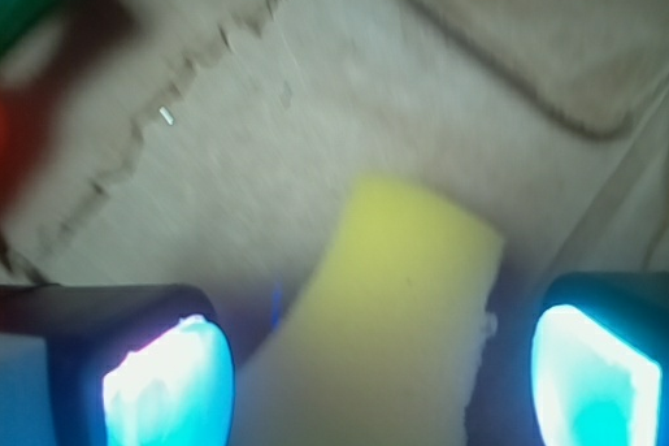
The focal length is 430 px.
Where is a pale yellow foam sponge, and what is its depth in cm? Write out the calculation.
Pixel: (363, 379)
Edge pixels: (287, 318), (481, 350)
Size in pixels = sqrt((481 - 287)^2 + (350 - 318)^2) = 197 px
Physical size ≈ 4.0 cm
Distance from the camera = focal length * physical size / size in pixels = 430 * 4.0 / 197 = 8.7 cm
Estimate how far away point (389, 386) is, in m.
0.09
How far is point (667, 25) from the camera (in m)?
0.09
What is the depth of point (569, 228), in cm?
8.7
